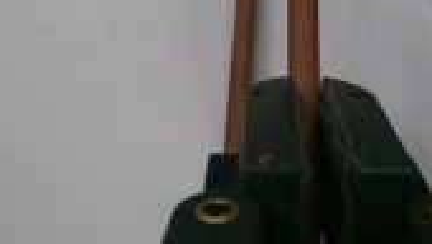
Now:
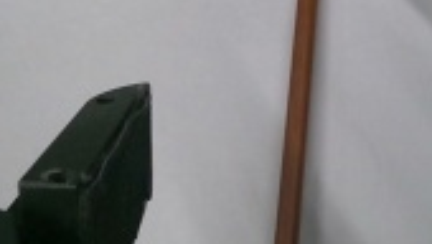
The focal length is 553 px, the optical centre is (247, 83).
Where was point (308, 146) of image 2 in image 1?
[258, 58]
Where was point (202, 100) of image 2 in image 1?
[155, 24]
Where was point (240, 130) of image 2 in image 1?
[193, 49]
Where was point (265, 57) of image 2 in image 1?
out of view
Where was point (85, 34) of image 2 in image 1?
out of view
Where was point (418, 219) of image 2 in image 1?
hidden
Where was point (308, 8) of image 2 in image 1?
out of view
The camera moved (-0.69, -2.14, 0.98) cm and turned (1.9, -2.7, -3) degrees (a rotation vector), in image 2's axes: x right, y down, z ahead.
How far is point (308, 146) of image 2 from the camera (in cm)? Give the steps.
Match in image 1: (258, 58)
Lens distortion: small
Without the rotation = (258, 58) rotated by (-1.9, 2.7, 3) degrees = (285, 78)
Disparity in y = 78 - 146 = -68 px
Pixels from centre = 78 - 83 = -5 px
Depth = (focal length * move down - pixels from centre * move ahead) / disparity = (553 * (-2.14) - (-5) * 0.98) / (-68) = (-1183.42 - (-4.9)) / (-68) = -1178.52 / (-68) = 17.3 cm
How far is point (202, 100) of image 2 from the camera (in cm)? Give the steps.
Match in image 1: (155, 24)
Lens distortion: small
Without the rotation = (155, 24) rotated by (-1.9, 2.7, 3) degrees = (185, 39)
Disparity in y = 39 - 100 = -61 px
Pixels from centre = 39 - 83 = -44 px
Depth = (focal length * move down - pixels from centre * move ahead) / disparity = (553 * (-2.14) - (-44) * 0.98) / (-61) = (-1183.42 - (-43.12)) / (-61) = -1140.3 / (-61) = 18.7 cm
